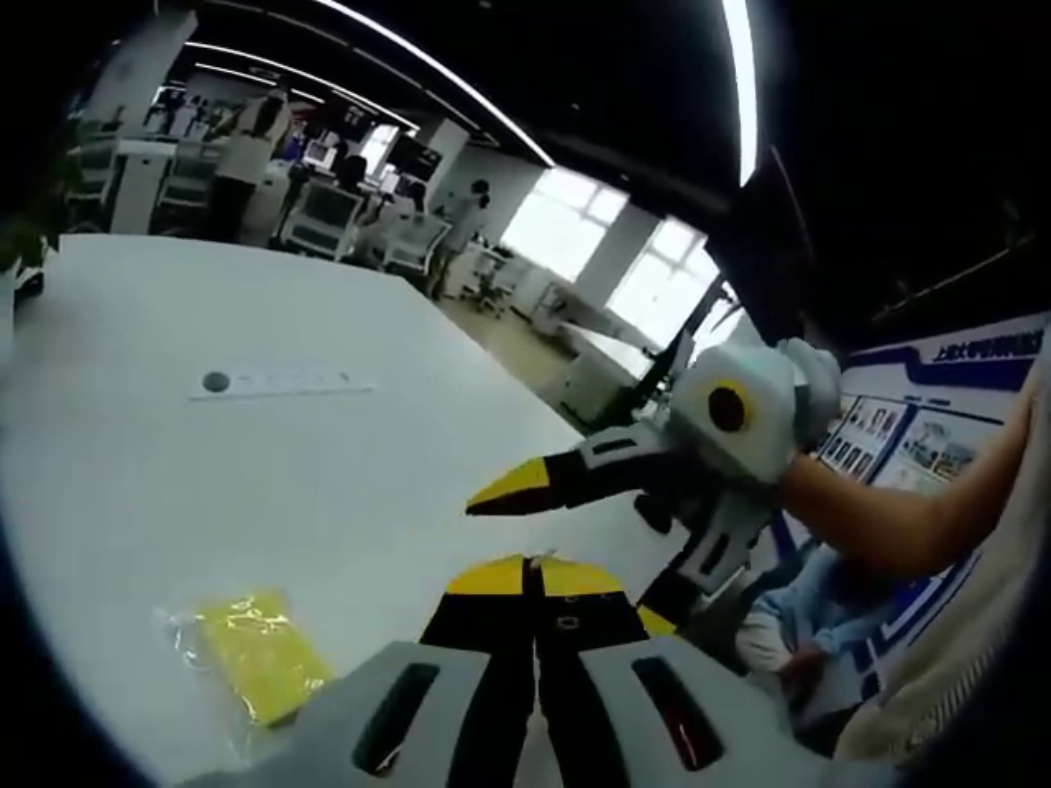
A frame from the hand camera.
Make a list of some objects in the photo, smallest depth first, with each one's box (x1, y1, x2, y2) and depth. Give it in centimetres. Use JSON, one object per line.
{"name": "white calibration strip", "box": [190, 369, 376, 401], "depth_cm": 39.3}
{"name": "office chair", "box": [279, 181, 363, 259], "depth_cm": 189.2}
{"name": "computer monitor", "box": [302, 141, 335, 169], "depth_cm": 211.0}
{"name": "computer monitor", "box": [335, 103, 376, 143], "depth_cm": 211.8}
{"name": "computer monitor", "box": [388, 135, 442, 182], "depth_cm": 267.7}
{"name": "office chair", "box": [381, 213, 452, 276], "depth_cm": 269.3}
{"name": "white desk", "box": [558, 323, 652, 422], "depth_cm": 299.1}
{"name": "office chair", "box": [465, 259, 529, 318], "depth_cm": 461.0}

